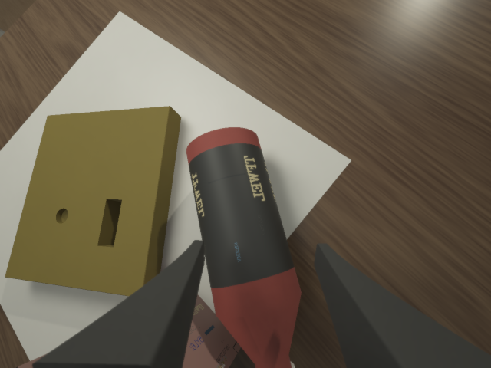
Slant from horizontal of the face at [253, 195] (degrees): 39
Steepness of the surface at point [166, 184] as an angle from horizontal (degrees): 90
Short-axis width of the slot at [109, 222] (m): 0.02
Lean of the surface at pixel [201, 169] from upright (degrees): 66
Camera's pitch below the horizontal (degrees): 71
